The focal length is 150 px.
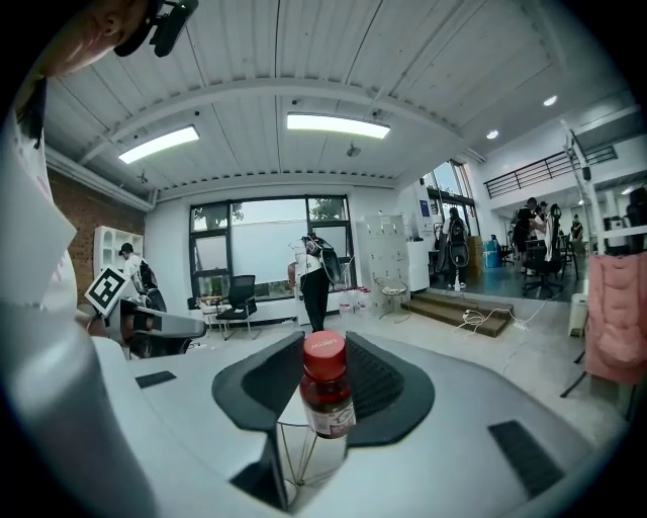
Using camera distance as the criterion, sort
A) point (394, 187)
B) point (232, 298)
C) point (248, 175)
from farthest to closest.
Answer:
point (394, 187), point (248, 175), point (232, 298)

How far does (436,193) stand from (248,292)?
5.951 metres

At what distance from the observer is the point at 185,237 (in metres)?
2.632

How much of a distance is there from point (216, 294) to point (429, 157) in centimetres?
524.2

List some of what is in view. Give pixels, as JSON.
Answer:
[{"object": "bottle", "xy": [328, 401]}]

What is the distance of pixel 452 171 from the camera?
4.586 meters

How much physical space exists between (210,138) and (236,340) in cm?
309.3

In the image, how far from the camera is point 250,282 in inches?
96.93

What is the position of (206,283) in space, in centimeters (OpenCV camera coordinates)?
(-261.5, 57.4, 285.8)

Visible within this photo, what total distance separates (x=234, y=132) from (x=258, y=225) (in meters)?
1.901

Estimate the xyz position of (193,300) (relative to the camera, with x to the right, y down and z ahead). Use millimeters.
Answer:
(-2779, 912, 2577)

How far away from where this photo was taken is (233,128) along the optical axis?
5.001 ft

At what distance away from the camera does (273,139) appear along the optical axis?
1909mm

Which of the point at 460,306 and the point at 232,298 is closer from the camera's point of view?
the point at 460,306

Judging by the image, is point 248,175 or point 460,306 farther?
point 248,175

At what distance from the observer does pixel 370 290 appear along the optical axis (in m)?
2.724

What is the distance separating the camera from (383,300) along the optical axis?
2747mm

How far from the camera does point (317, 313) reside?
1984 millimetres
